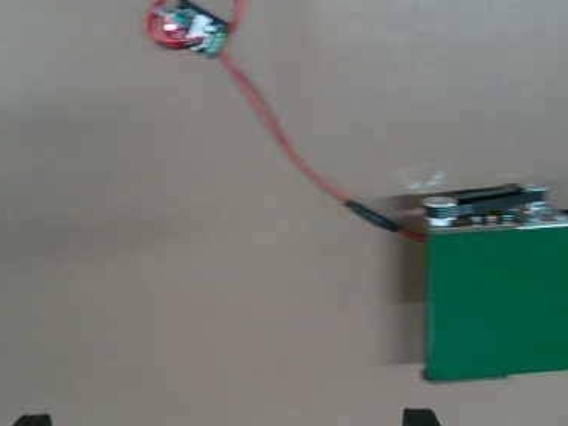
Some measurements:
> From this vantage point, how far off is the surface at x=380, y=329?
About 24.8 inches
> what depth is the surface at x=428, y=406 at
About 26.1 inches
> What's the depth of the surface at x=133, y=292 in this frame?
About 23.5 inches
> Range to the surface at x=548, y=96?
About 22.5 inches
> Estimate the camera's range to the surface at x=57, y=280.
About 23.1 inches
